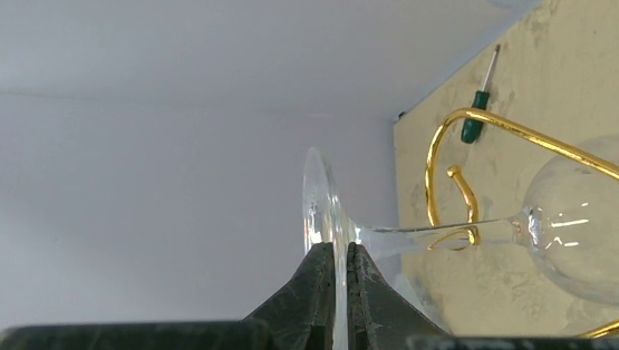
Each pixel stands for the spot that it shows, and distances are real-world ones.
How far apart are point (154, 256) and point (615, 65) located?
0.843m

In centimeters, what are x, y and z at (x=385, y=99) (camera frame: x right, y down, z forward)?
(16.2, -16.0, 102.1)

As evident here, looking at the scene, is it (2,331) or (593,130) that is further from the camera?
(2,331)

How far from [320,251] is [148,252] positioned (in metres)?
0.912

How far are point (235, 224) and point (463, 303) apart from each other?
1.576 ft

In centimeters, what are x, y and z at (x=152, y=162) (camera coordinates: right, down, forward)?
(-31.8, -2.6, 101.2)

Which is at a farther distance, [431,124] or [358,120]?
[358,120]

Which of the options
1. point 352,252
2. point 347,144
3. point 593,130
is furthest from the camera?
point 347,144

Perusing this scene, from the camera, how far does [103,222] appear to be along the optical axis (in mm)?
970

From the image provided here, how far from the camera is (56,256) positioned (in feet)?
3.086

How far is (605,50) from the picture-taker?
0.519 metres

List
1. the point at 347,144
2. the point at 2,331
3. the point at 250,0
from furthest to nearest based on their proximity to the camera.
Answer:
1. the point at 347,144
2. the point at 2,331
3. the point at 250,0

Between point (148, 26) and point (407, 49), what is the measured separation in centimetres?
40.5

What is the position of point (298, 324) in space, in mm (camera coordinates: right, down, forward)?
(-2, 25, 83)

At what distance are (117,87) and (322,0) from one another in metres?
0.491

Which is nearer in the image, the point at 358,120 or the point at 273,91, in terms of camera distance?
the point at 273,91

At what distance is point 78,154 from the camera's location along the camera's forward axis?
98.5 centimetres

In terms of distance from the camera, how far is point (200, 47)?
2.631 ft

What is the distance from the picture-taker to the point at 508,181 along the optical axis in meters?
0.690

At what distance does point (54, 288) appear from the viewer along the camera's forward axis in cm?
92.9

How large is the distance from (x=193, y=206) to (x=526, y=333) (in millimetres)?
665

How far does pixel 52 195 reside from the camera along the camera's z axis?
96.1 centimetres

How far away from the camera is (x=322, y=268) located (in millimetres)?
115
